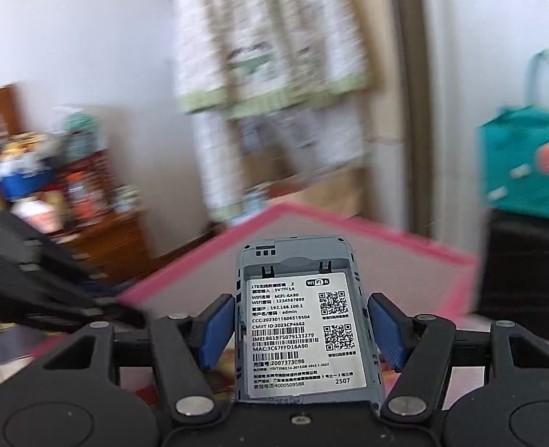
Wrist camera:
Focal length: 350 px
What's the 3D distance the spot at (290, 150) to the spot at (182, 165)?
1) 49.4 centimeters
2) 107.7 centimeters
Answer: 1
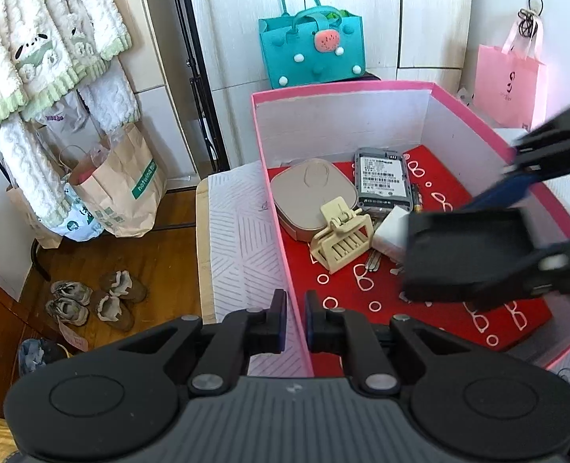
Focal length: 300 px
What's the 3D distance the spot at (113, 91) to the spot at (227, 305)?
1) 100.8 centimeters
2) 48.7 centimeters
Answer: 1
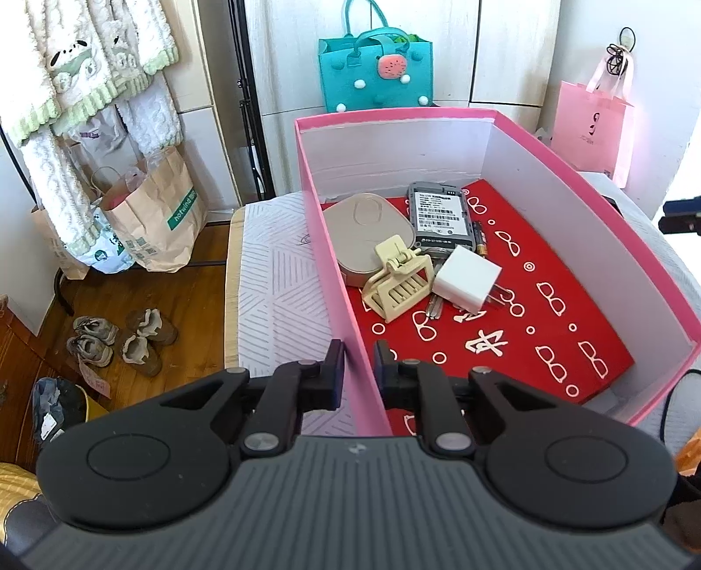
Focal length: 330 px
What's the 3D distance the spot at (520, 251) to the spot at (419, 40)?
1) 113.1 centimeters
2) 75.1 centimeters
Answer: 2
